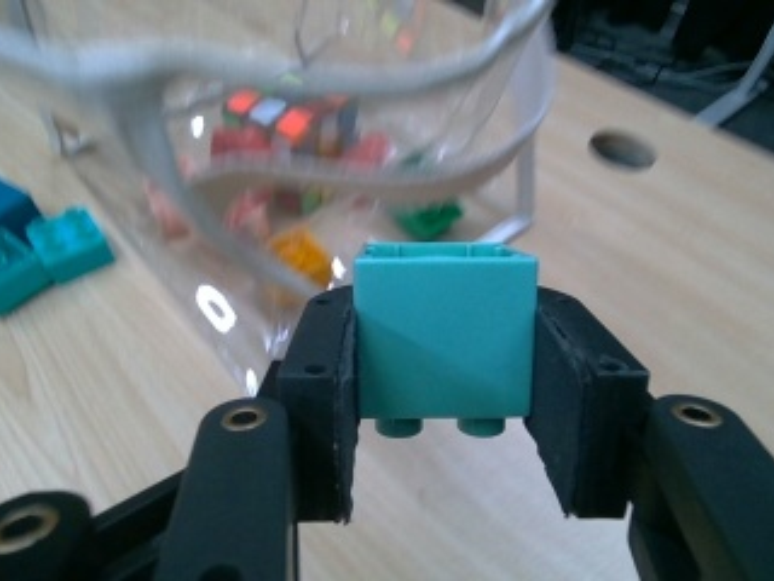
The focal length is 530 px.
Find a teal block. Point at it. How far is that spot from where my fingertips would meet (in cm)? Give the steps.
Where the fingertips would meet: pixel (437, 321), depth ≈ 11.2 cm
Teal block: pixel (66, 238), depth ≈ 27.8 cm
Forward = object depth − fingertip depth = 27.8 − 11.2 = 16.6 cm
Right of the fingertips ≈ -18.3 cm
Down from the fingertips ≈ -3.4 cm
Straight-line distance = √(forward² + right² + down²) = √(16.6² + (-18.3)² + (-3.4)²) = 24.9 cm
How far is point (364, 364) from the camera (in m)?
0.089
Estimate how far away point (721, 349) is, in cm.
28.2
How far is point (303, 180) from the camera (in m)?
0.140
